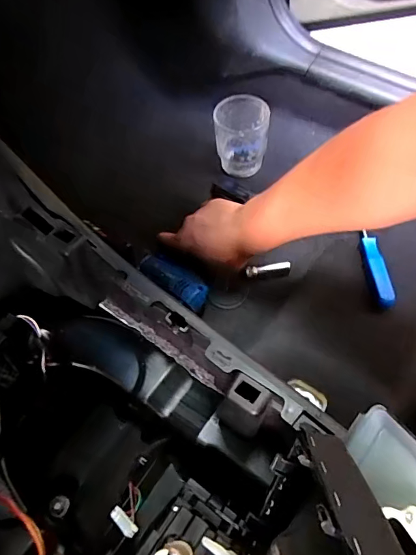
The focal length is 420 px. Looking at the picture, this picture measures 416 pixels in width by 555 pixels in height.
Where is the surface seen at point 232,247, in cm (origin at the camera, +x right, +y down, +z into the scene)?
(3.0, -3.6, 51.7)

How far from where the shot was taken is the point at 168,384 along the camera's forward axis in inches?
14.63

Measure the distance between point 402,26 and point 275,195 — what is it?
870 mm

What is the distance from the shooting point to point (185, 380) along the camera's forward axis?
37.6cm

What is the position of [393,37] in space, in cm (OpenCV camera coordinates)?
(46.1, -59.5, 104.4)

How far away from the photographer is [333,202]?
1.303ft

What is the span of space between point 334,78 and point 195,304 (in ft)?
1.631

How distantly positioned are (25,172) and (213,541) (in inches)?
11.41

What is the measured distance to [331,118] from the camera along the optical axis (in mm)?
762

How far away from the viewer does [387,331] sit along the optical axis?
0.523 m

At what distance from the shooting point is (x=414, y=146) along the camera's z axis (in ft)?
1.084

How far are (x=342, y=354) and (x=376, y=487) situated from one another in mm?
290

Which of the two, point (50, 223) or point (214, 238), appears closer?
point (50, 223)

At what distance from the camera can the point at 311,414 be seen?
26.9 centimetres

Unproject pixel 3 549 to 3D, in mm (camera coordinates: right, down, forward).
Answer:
(-148, 197, 305)

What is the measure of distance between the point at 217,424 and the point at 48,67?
27.70 inches

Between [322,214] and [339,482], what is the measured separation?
0.268 meters

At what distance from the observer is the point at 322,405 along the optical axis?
46.7 centimetres

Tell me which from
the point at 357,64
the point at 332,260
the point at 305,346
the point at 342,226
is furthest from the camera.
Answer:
the point at 357,64

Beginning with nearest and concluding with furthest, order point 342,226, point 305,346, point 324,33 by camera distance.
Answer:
point 342,226 < point 305,346 < point 324,33

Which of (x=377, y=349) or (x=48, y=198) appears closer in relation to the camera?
(x=48, y=198)

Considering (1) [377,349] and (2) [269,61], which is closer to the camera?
(1) [377,349]

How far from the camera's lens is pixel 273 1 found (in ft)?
2.379
